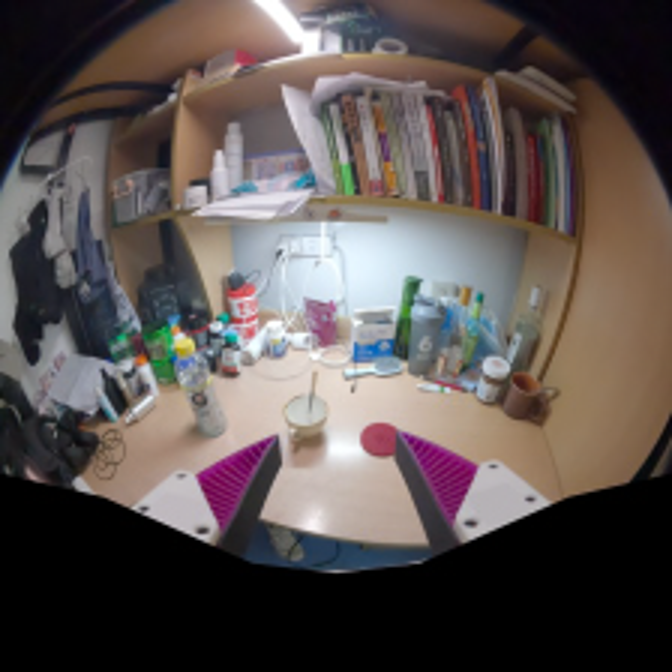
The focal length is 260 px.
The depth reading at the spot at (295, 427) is 0.506 metres.
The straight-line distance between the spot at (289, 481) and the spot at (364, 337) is 0.450 metres.
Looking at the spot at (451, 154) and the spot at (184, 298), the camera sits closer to the spot at (451, 154).
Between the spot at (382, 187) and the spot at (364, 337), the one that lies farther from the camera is the spot at (364, 337).
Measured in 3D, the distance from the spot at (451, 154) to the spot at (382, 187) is 0.176 metres.
